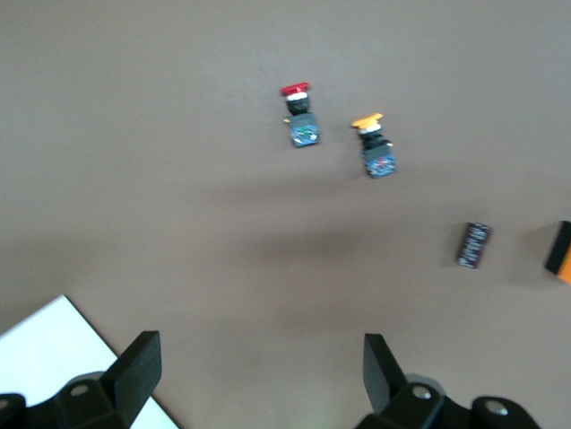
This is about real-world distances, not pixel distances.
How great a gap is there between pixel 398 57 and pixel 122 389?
1.533ft

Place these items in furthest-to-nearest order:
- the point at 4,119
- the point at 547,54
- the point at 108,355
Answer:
the point at 108,355
the point at 4,119
the point at 547,54

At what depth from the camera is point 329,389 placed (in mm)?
584

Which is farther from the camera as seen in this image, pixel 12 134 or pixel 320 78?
pixel 12 134

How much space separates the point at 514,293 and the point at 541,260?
0.204ft

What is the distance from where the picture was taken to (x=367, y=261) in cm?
52.1

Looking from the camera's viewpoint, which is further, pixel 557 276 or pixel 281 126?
pixel 557 276

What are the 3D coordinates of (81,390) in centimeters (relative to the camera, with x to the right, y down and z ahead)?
(-6.2, 5.4, 10.5)

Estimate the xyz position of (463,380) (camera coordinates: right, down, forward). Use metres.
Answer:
(0.296, 0.276, 0.567)

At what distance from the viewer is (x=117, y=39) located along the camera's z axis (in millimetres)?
459

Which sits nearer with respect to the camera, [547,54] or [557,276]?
[547,54]

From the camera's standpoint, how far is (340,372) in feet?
1.884

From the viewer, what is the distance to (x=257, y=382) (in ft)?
1.928

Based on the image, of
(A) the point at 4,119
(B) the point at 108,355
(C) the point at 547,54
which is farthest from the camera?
(B) the point at 108,355

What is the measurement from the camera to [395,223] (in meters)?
0.504

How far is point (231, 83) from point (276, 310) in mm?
342

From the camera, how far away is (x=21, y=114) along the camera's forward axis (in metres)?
0.491

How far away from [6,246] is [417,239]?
0.635 m

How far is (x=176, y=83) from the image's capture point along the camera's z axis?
469mm

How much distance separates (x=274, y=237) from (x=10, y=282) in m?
0.440

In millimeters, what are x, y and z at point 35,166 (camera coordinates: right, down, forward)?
(-369, -71, 510)

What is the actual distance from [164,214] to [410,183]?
0.360m

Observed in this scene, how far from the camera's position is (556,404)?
0.569 m
